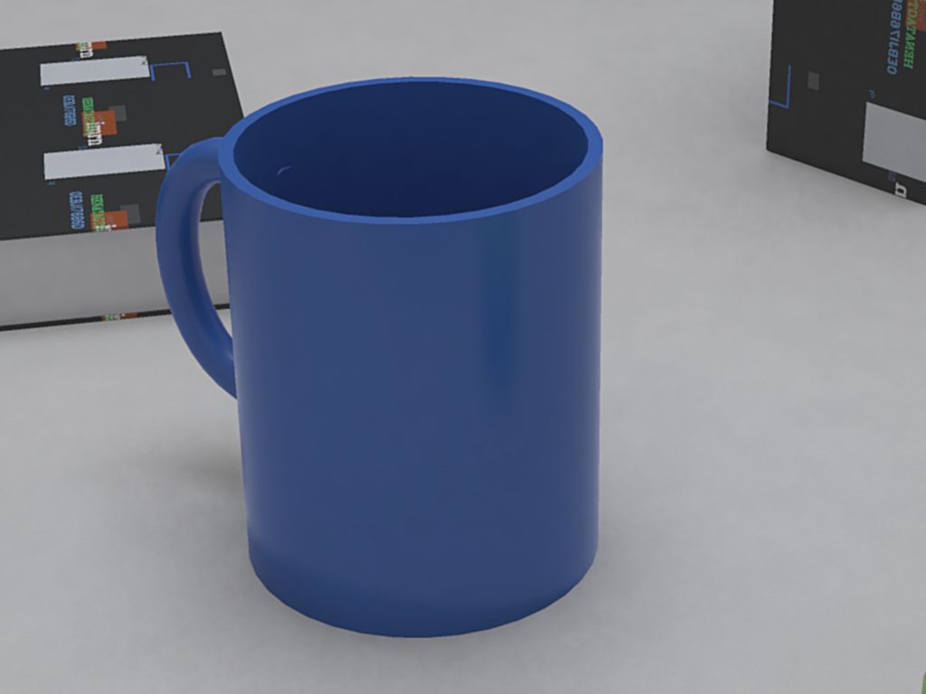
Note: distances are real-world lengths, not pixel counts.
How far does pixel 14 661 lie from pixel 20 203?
17.3 cm

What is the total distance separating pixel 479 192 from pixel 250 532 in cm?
9.0

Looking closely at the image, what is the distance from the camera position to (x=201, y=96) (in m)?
0.645

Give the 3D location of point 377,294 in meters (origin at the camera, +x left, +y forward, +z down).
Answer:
(0.016, 0.408, -0.010)

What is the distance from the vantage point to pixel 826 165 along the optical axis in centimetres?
65.2

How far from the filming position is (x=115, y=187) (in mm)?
586

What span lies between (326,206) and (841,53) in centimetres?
22.0

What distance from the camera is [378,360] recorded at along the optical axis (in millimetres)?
415

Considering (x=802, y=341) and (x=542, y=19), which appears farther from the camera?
(x=542, y=19)

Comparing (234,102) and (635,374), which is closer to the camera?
(635,374)

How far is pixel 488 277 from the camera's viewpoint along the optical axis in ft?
1.344

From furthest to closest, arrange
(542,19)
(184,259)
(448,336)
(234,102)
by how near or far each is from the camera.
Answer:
(542,19) > (234,102) > (184,259) > (448,336)

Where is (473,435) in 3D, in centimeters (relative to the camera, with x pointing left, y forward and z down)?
(-0.2, 42.4, 1.7)

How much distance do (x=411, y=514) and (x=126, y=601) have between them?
7.0 cm

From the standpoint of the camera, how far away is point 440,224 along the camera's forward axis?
1.318 feet

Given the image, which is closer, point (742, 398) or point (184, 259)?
point (184, 259)

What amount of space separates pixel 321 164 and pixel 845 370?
15.4 cm

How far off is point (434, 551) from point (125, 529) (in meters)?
0.085

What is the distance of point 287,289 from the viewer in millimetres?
416

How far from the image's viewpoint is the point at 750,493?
0.492m

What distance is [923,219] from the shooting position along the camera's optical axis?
2.043ft

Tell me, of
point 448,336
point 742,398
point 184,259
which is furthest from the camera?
point 742,398

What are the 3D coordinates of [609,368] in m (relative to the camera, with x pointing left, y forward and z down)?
(-0.037, 0.546, 0.005)
